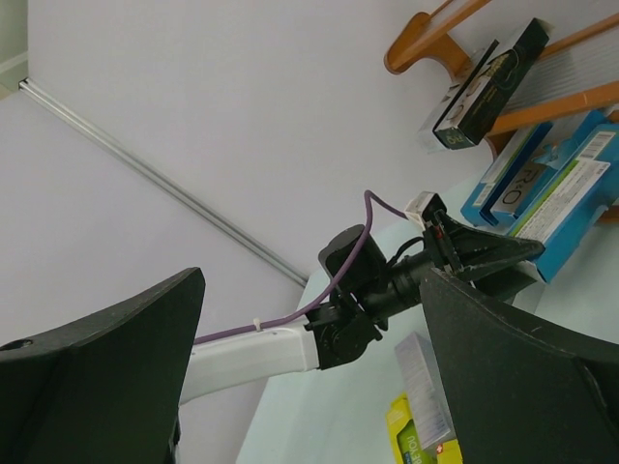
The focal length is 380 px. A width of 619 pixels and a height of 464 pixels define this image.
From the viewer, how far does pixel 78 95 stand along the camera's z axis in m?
0.929

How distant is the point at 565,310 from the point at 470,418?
1.330ft

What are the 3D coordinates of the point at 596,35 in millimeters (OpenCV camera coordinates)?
(322, -263, 438)

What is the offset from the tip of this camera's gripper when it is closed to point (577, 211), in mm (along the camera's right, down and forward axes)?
(254, -56, 225)

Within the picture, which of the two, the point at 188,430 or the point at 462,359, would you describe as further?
the point at 188,430

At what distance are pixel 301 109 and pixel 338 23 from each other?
0.187 m

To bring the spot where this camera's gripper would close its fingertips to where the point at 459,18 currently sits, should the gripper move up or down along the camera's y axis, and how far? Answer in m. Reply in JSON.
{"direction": "up", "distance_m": 0.272}

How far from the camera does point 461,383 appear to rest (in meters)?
0.109

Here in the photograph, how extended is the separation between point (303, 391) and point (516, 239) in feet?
1.963

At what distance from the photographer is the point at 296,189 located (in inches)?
36.25

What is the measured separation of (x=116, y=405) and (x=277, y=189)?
886mm

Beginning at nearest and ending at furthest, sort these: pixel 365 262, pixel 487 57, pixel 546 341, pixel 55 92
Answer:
pixel 546 341 < pixel 365 262 < pixel 487 57 < pixel 55 92

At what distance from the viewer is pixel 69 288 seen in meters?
0.853

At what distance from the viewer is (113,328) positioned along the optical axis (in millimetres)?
82

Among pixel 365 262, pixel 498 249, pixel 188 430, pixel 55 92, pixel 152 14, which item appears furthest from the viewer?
pixel 55 92

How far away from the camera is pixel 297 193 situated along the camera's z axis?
3.044ft

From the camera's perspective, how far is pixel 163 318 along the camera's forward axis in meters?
0.107

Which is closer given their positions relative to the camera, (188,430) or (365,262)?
(365,262)

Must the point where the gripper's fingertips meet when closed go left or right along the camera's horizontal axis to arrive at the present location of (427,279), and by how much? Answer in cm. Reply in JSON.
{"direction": "right", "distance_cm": 3.9}

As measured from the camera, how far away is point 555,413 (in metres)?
0.067

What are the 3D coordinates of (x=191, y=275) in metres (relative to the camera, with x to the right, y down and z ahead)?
(-0.050, 0.010, 0.132)

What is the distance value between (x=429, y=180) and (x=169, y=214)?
0.743 metres

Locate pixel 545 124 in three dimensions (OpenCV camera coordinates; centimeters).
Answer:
(32.8, -19.2, 55.7)

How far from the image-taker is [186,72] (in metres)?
0.775

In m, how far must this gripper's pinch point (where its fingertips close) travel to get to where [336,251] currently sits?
0.290

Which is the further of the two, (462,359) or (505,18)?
(505,18)

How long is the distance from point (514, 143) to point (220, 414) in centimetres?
86.8
